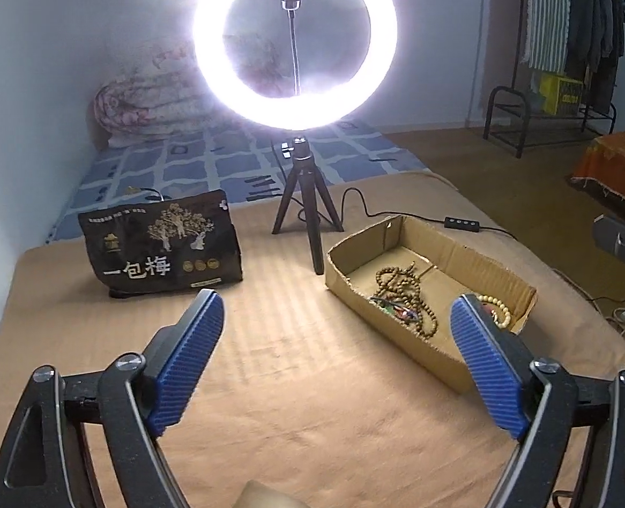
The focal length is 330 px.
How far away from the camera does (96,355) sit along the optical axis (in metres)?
0.37

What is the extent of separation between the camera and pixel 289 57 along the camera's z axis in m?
1.04

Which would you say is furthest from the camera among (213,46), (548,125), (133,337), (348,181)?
(548,125)

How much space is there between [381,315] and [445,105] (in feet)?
6.42

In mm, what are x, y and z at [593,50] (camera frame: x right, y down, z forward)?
(1801, -1227, 1209)

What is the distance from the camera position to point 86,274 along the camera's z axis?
0.50 meters

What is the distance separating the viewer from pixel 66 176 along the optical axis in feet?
2.44

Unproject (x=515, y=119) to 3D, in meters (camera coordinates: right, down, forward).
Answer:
(1.555, -0.991, 2.021)

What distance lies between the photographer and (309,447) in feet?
0.98

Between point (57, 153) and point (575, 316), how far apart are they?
122.0cm

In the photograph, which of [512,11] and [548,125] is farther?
[548,125]

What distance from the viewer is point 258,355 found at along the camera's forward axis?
0.39 m

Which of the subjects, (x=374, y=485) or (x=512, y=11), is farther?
(x=512, y=11)

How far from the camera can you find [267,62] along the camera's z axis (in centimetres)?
98.5

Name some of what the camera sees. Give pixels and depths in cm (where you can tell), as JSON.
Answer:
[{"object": "tripod", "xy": [295, 29]}, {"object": "shallow cardboard box", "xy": [483, 264], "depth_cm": 42.5}, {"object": "cream bead bracelet", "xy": [496, 306]}, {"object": "black snack bag", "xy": [163, 250], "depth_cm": 44.3}]

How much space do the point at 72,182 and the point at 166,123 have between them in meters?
0.40

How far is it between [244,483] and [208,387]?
0.410 feet

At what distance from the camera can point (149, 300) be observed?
460 millimetres
